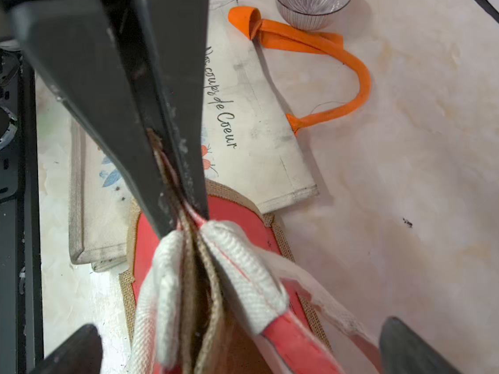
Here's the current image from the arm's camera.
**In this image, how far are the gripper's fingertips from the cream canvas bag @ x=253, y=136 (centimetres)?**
29.1cm.

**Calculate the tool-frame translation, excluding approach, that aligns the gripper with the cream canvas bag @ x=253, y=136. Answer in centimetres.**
1.3cm to the right, 4.3cm down.

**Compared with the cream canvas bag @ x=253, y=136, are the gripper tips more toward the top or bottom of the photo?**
Bottom.

